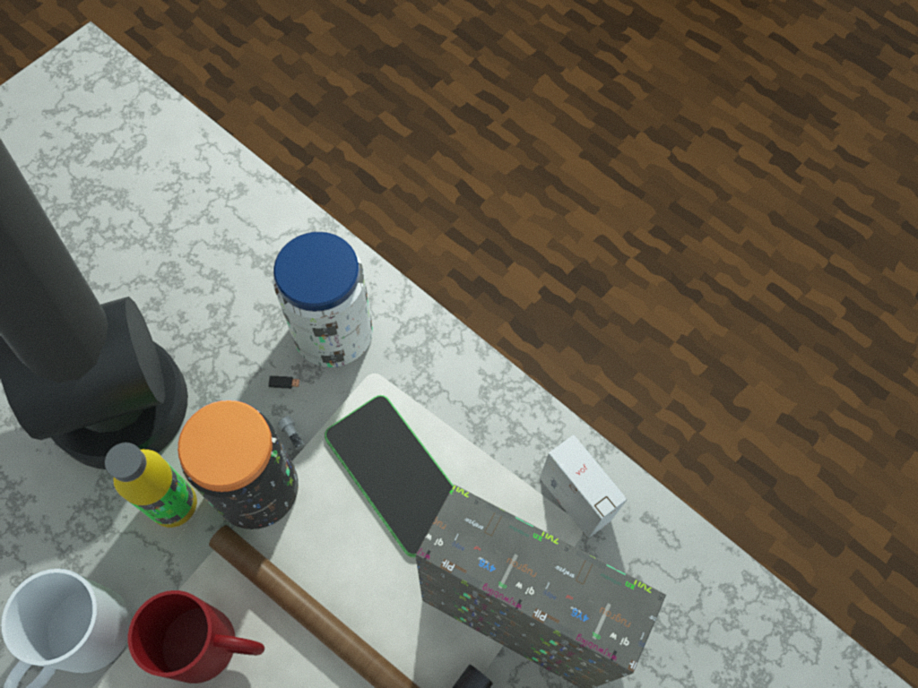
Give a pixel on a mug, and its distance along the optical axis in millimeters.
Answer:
(183, 637), 823 millimeters

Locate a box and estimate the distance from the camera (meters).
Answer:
(534, 592), 0.629 meters

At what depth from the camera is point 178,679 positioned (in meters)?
0.758

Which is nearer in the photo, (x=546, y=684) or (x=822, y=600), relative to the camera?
(x=546, y=684)

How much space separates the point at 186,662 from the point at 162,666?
0.027m

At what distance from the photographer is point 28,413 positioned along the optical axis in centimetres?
77.7

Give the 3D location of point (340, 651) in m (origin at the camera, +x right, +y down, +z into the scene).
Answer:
(-0.106, 0.275, 0.803)

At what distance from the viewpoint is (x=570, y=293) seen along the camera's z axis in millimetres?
1891

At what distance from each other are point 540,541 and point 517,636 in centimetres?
13.1

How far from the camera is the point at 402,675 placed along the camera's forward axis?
799mm

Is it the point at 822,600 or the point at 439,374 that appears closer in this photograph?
the point at 439,374

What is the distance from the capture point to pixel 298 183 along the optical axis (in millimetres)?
1991

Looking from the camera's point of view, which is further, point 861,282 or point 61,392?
point 861,282

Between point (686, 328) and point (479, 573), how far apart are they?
4.347 ft

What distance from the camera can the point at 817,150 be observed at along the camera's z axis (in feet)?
6.726

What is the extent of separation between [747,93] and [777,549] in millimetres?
1067

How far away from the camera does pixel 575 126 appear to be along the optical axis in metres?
2.066

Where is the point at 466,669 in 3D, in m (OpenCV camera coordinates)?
(0.007, 0.290, 0.802)

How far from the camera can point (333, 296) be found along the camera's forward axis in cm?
81.3
